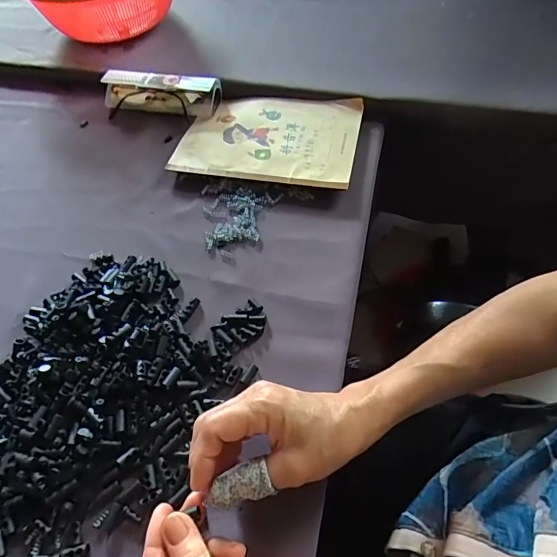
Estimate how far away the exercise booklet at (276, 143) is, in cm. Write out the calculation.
Opposite edges: (185, 131), (356, 148)
Physical span ≈ 20.1 cm
Apparent span = √((356 - 185)² + (148 - 131)²) = 172 px
Focal length ≈ 420 px
Distance = focal length × physical span / apparent span = 420 × 20.1 / 172 = 49.1 cm
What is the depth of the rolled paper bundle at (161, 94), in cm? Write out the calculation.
Opposite edges: (105, 94), (221, 94)
Physical span ≈ 14.8 cm
Apparent span = 221 - 105 = 116 px
Distance = focal length × physical span / apparent span = 420 × 14.8 / 116 = 53.6 cm
